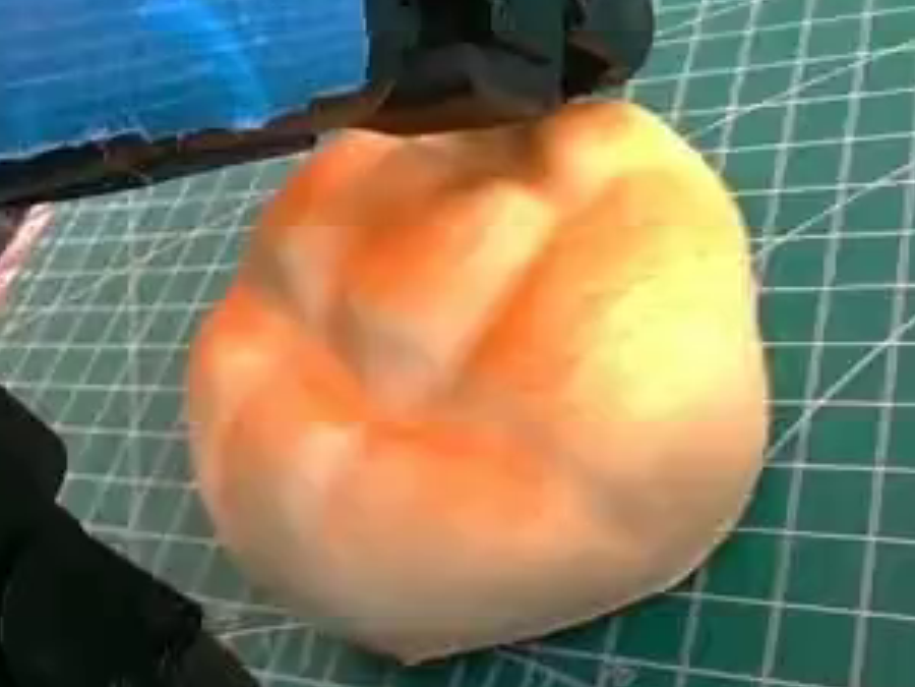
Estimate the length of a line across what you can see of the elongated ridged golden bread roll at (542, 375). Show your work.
True span ≈ 7.0 cm
Opposite edges: (191, 421), (759, 348)
Span in the image = √((759 − 191)² + (421 − 348)²) = 573 px
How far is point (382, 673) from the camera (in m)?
0.160
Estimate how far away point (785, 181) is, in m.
0.180
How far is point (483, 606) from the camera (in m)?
0.136
